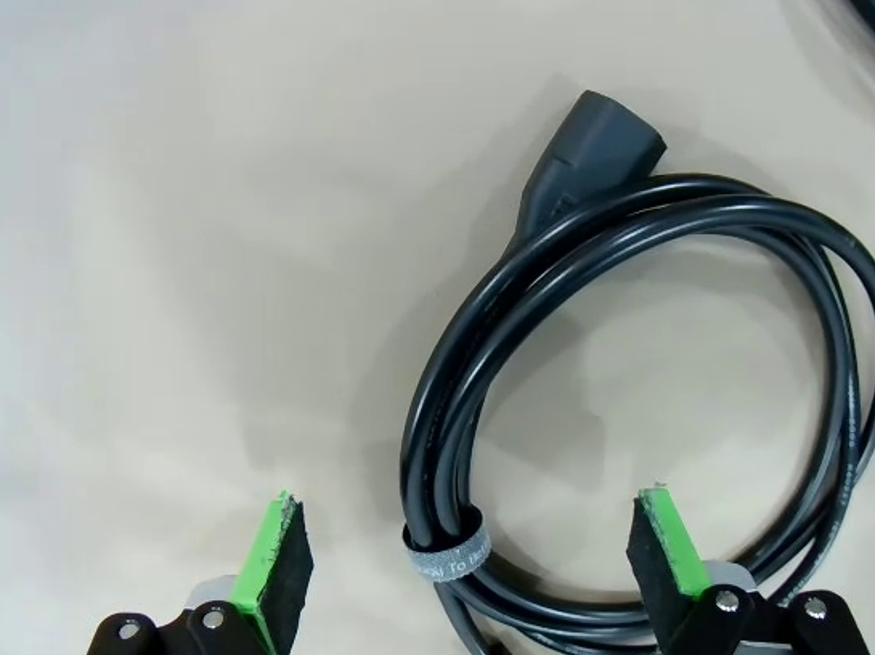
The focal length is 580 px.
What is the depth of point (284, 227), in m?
0.136
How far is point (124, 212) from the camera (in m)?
0.132
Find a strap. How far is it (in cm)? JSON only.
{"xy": [447, 557], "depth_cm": 14.3}
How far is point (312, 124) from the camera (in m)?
0.128
